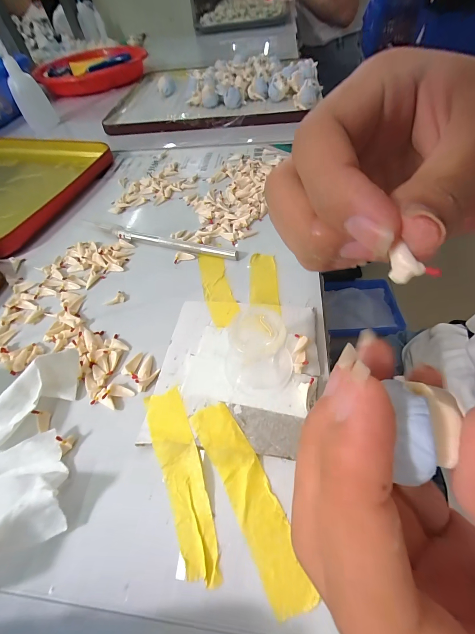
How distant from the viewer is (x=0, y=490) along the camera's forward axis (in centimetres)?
13.1

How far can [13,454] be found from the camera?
13.6cm

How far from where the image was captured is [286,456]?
13.2cm

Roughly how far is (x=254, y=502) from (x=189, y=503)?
0.098ft

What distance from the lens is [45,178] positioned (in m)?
0.362

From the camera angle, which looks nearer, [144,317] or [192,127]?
[144,317]

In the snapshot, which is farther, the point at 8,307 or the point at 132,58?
the point at 132,58

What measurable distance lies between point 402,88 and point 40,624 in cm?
23.1

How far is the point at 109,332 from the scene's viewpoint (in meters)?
0.188

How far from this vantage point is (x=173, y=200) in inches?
10.84

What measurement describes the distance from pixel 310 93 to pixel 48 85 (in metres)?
0.480

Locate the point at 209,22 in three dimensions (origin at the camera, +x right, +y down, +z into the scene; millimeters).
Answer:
(-76, -812, 762)

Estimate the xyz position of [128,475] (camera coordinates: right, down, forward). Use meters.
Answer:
(-0.054, 0.078, 0.136)

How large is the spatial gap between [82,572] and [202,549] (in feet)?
0.171

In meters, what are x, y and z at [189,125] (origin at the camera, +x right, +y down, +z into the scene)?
(-0.063, -0.254, 0.366)

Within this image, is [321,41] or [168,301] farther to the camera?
[321,41]

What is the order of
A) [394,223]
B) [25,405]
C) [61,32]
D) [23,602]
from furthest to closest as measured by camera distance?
[61,32]
[25,405]
[23,602]
[394,223]

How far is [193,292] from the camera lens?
0.664 feet

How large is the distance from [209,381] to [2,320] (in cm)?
16.1

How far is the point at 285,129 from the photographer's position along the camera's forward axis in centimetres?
36.1

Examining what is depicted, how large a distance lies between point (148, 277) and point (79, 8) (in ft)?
3.299

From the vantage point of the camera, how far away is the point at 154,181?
294 millimetres

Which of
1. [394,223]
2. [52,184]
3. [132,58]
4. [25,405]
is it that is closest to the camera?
[394,223]
